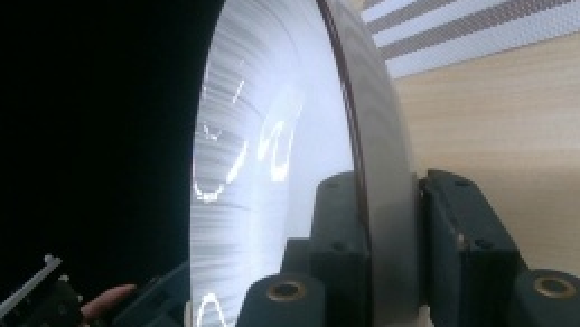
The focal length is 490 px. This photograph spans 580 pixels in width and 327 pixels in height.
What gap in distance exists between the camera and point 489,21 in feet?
0.77

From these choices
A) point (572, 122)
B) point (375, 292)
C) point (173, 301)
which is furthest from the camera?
point (173, 301)

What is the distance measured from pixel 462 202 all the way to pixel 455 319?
0.02m

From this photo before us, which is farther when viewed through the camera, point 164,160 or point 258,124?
point 164,160

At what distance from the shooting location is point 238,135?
23.0cm

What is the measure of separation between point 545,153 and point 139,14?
1.20 metres

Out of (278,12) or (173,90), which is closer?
(278,12)

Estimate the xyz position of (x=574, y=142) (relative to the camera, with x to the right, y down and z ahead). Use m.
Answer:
(0.112, -0.009, 0.180)

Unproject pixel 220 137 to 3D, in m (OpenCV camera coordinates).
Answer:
(-0.032, -0.012, 0.237)

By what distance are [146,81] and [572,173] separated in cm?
116.6

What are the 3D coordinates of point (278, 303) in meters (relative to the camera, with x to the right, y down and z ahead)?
(-0.001, 0.019, 0.067)

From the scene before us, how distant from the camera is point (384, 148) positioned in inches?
3.51

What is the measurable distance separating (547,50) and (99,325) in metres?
0.32

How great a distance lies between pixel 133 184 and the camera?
121.0 centimetres

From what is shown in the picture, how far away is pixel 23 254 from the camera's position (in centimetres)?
110.0

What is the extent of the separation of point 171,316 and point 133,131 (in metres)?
0.98

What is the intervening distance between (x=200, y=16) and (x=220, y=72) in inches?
45.09

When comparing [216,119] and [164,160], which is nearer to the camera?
[216,119]

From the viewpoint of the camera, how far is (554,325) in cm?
5.7

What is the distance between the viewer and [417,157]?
262 mm

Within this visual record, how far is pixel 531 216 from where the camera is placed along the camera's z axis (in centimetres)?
19.1

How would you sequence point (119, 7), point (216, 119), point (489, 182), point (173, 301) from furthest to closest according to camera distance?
point (119, 7) > point (173, 301) > point (216, 119) > point (489, 182)

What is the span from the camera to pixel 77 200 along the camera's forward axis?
1152 mm
